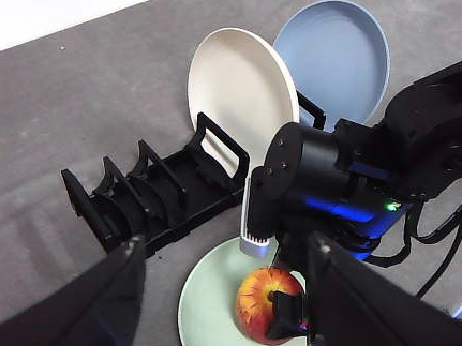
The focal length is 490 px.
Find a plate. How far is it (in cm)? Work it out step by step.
Pixel: (332, 47)
Endpoints: (310, 5), (370, 115)
Size in the image = sqrt((370 - 310)**2 + (115 - 5)**2) = 125 px
Actual size ~ 18.1 cm
Distance from the camera = focal length * actual size / size in the image = 490 * 18.1 / 125 = 71.0 cm
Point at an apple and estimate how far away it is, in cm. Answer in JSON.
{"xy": [254, 299], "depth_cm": 48.1}
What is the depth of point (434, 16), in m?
0.954
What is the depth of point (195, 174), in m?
0.666
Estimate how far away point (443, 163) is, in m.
0.338
